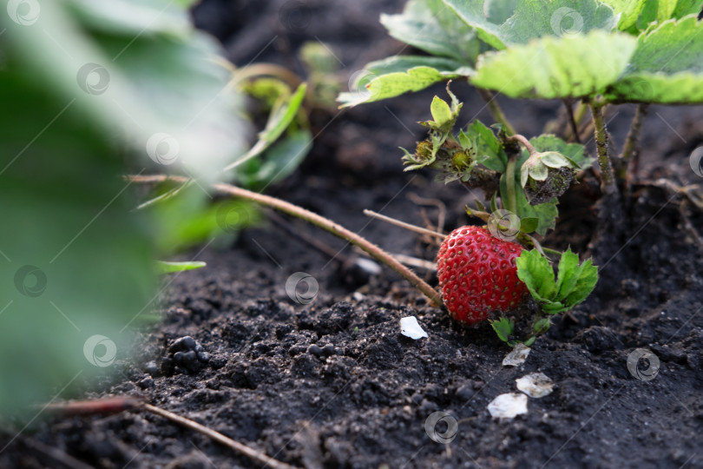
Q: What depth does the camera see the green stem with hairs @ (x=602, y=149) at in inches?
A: 11.8 inches
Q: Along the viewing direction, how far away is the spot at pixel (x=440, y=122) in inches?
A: 11.1 inches
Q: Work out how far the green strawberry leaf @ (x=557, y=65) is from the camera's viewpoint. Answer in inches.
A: 10.0 inches
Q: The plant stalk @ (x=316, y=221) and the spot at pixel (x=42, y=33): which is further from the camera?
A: The plant stalk @ (x=316, y=221)
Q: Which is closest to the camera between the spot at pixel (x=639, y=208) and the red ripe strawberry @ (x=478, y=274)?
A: The red ripe strawberry @ (x=478, y=274)
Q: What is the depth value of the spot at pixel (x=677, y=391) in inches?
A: 10.9 inches
